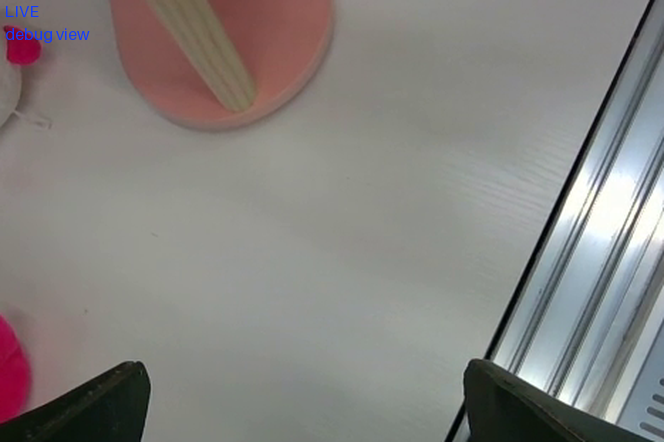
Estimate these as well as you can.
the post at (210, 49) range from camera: 34.5cm
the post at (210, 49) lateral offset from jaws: left 5.9cm
